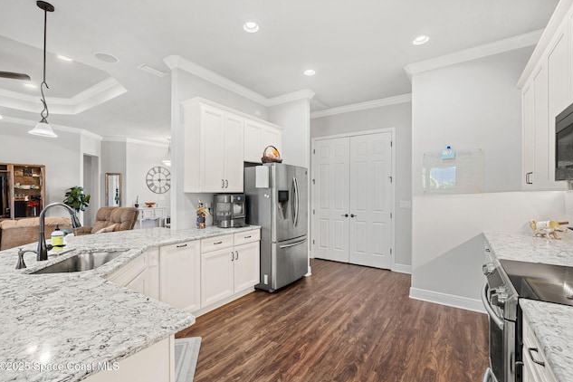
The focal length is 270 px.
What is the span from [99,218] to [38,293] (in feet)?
16.6

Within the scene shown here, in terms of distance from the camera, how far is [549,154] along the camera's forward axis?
1932 mm

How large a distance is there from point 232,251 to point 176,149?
1389 mm

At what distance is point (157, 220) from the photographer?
832 centimetres

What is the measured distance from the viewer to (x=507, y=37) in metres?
2.76

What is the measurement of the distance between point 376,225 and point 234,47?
3514 millimetres

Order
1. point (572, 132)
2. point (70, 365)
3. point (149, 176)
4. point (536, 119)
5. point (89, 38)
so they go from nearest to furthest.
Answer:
point (70, 365) → point (572, 132) → point (536, 119) → point (89, 38) → point (149, 176)

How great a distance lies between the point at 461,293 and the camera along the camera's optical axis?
305cm

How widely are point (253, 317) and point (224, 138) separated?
2158 mm

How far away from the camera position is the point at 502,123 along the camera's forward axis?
9.42ft

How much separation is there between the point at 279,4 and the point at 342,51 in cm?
105

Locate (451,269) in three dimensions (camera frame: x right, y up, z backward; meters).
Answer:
(1.91, -0.91, -3.11)

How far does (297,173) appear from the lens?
387 cm

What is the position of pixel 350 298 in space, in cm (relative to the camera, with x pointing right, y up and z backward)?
(80, -134, -334)

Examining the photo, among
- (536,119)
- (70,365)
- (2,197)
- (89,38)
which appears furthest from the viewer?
(2,197)

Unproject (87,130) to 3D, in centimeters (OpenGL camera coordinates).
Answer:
(-513, 155, -686)

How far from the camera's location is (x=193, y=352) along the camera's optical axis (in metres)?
2.19

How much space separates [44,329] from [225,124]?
291cm

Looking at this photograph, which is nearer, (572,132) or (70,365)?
(70,365)

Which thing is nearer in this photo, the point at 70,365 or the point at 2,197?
the point at 70,365

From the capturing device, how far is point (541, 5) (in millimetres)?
2280

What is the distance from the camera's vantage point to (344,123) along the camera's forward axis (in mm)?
5023

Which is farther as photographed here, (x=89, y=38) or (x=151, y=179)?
(x=151, y=179)
